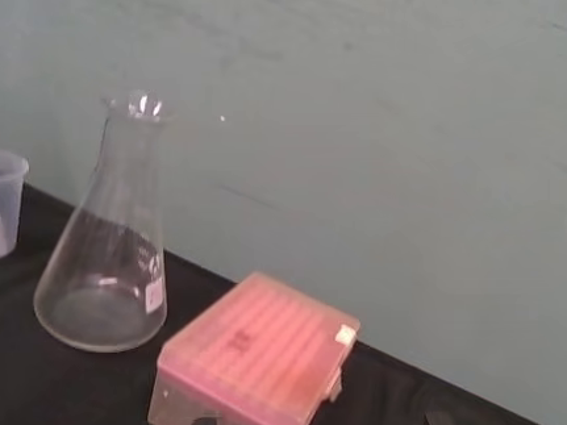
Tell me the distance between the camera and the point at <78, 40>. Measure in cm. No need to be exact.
From where the picture was taken, the point at <78, 40> is about 73 cm away.
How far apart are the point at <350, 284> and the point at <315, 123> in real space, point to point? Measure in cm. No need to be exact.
Taking depth into account, the point at <350, 284> and the point at <315, 123> are 22 cm apart.
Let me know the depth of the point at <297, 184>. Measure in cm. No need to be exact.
From where the picture was taken, the point at <297, 184> is about 68 cm away.
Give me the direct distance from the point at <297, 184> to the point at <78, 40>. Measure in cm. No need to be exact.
A straight line from the point at <297, 184> to the point at <78, 40> would be 37 cm long.
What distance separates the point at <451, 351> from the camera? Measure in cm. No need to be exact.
Measured from the camera, the point at <451, 351> is 66 cm away.
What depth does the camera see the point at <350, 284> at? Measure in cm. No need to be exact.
Judging by eye, the point at <350, 284> is 69 cm from the camera.
